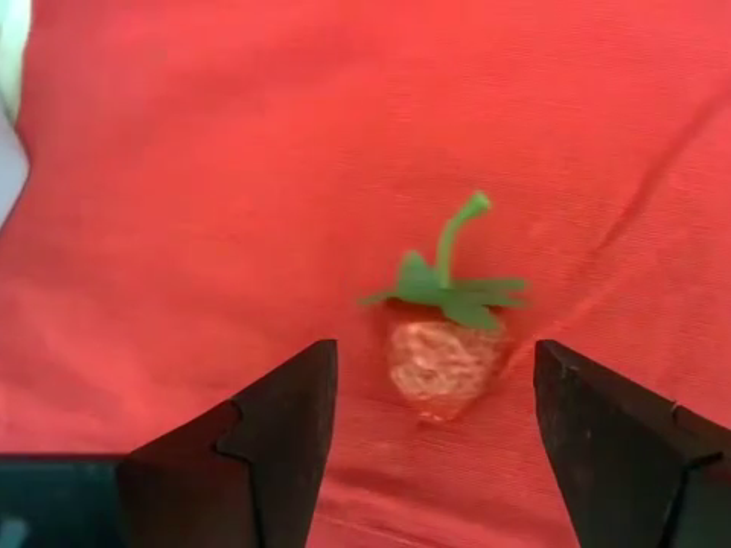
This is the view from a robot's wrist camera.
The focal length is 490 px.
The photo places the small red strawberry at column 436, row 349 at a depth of 4.6 inches.
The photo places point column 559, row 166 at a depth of 4.6 inches.
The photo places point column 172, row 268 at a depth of 5.1 inches.
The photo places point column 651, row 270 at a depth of 4.3 inches.
